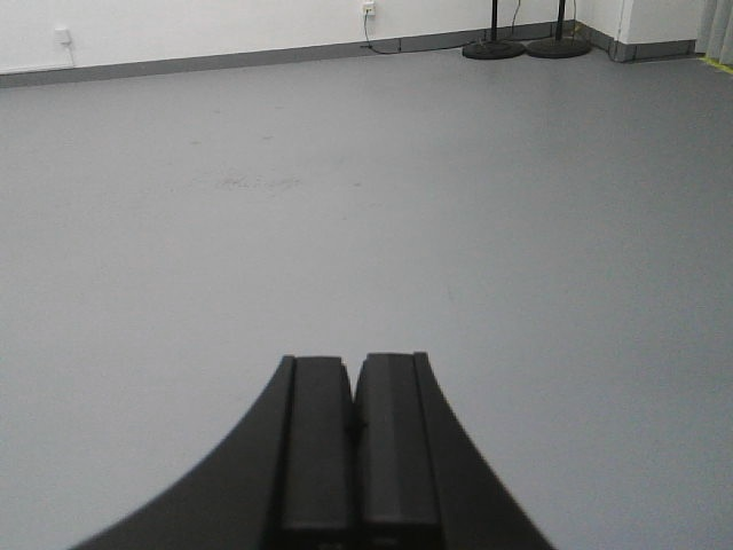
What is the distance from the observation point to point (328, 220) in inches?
78.56

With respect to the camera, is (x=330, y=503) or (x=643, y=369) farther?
(x=643, y=369)

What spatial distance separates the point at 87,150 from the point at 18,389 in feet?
5.696

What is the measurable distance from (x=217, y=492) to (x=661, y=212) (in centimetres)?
200.5

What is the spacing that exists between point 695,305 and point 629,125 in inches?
49.19

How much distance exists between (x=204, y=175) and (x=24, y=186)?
82.8 centimetres

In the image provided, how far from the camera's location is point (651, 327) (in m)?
1.388

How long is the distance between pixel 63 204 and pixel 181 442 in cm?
152.1

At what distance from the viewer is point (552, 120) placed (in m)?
2.580

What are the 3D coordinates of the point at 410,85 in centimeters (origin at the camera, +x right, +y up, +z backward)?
(32.7, 95.2, -322.9)

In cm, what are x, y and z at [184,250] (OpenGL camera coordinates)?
(-56.9, 0.7, -192.1)

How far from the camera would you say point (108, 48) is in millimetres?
3790

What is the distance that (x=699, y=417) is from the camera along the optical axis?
1155 millimetres

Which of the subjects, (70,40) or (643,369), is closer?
(643,369)

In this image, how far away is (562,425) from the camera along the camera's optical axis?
46.12 inches

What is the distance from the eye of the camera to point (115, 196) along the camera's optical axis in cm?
235.6

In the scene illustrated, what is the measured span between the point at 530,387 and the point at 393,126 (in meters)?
1.719

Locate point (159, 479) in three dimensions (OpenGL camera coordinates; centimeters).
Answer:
(-38.4, -45.1, -113.5)

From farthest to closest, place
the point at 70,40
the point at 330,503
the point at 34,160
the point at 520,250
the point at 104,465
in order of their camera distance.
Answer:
the point at 70,40 → the point at 34,160 → the point at 520,250 → the point at 104,465 → the point at 330,503

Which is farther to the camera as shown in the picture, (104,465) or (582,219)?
(582,219)

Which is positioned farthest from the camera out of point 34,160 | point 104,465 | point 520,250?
point 34,160

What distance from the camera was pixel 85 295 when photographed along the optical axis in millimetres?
1751

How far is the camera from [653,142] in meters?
2.277
